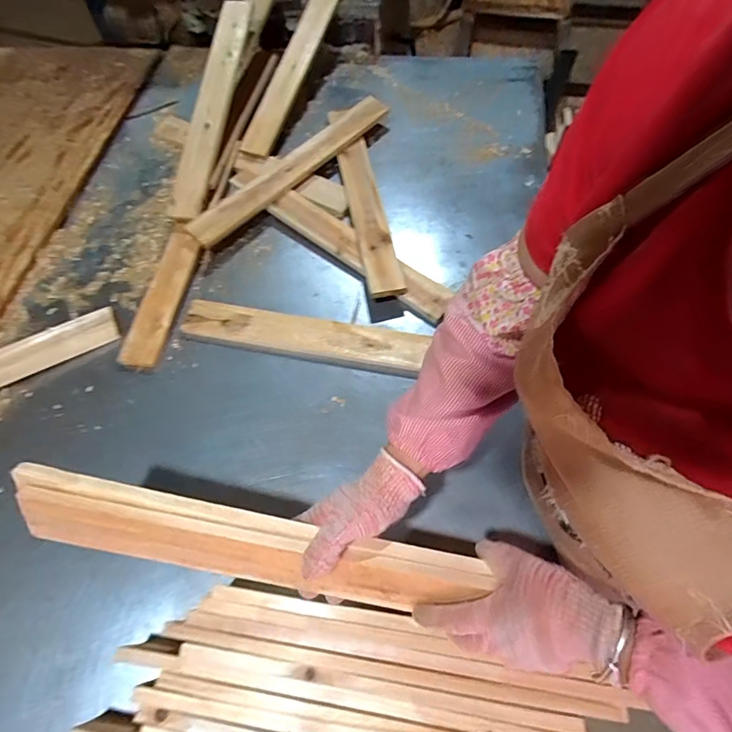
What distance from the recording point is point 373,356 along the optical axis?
67.6 cm

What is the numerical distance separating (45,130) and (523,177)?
41.12 inches

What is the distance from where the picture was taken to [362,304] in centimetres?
72.3

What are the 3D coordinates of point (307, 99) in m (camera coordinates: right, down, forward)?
(-0.124, -0.564, 0.923)

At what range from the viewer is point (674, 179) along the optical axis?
8.28 inches

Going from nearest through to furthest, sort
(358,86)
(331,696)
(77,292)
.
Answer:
1. (331,696)
2. (77,292)
3. (358,86)

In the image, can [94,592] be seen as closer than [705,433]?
No

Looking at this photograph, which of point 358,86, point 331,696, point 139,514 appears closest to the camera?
point 139,514

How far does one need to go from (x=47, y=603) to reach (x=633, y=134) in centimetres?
75.4

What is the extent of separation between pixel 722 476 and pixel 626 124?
0.184 m

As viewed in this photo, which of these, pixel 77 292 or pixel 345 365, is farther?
pixel 77 292

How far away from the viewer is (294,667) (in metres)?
0.465

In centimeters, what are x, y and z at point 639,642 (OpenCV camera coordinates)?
(20.8, 21.1, 33.3)

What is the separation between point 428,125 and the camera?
0.885m

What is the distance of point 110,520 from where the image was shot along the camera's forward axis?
40.6cm

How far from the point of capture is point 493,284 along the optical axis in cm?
38.5

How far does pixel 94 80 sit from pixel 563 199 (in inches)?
46.72

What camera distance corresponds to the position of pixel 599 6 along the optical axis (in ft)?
5.997

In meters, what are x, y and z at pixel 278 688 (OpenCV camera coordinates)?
(-0.092, 0.337, 0.456)

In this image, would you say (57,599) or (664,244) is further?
(57,599)

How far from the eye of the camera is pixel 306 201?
0.813 metres

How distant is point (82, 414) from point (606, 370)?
70.5 cm

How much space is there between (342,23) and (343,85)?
111mm
